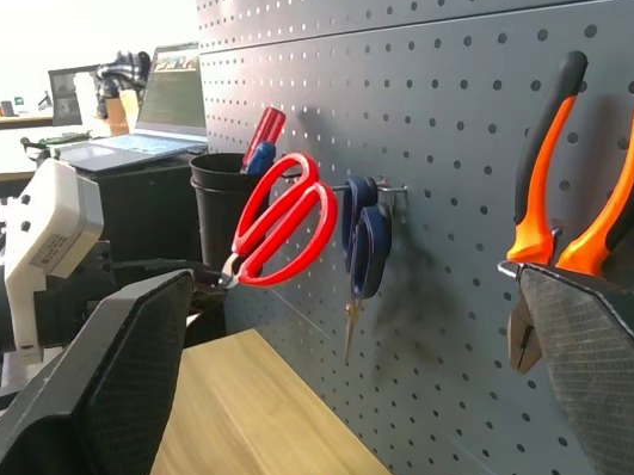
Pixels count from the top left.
Estimate the camera's range to the spot at pixel (564, 283). (in centimetres)

8.8cm.

What distance is there between the spot at pixel (233, 376) and the spot at pixel (582, 155), in centimetres?

48.0cm.

Compute the norm of the vector from the spot at pixel (564, 283) to the spot at pixel (330, 49). (in centimetres)

33.3cm.

Please identify which of the spot at pixel (416, 53) and the spot at pixel (90, 381) is nearest the camera.

The spot at pixel (90, 381).

